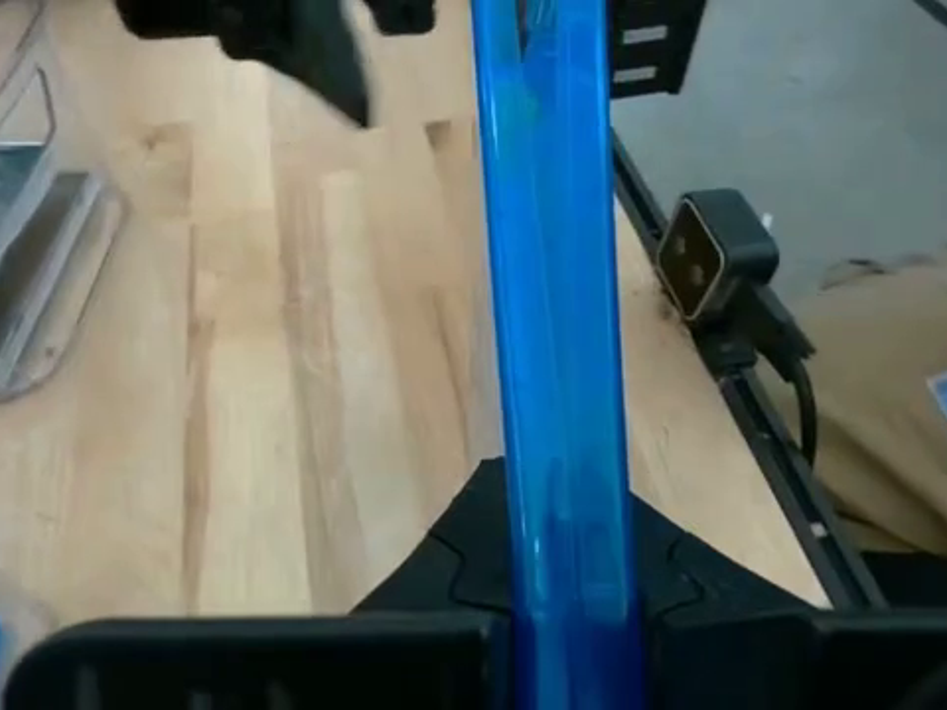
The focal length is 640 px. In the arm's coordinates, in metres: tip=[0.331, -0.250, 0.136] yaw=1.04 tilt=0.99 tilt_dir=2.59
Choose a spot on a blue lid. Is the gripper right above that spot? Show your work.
Blue lid: pixel (584, 523)
Spot straight below the gripper: (528, 473)
Gap right in the picture ≈ 0.001 m
Gap up in the picture ≈ -0.025 m
Picture right, in the arm's axes = (cos(yaw), sin(yaw)) = (cos(1.04), sin(1.04)) = (0.506, 0.862)
Picture up, in the arm's axes = (-sin(yaw), cos(yaw)) = (-0.862, 0.506)
Move = gap right × picture right + gap up × picture up = 0.001 × (0.506, 0.862) + (-0.025) × (-0.862, 0.506) = (0.022, -0.012) m
Target = tip + move = (0.331, -0.250) + (0.022, -0.012) = (0.353, -0.262) m
Distance to move = √(0.022² + (-0.012)²) = 0.025 m
Lined up (within 0.02 m)? 0.025 ≥ 0.02, so no
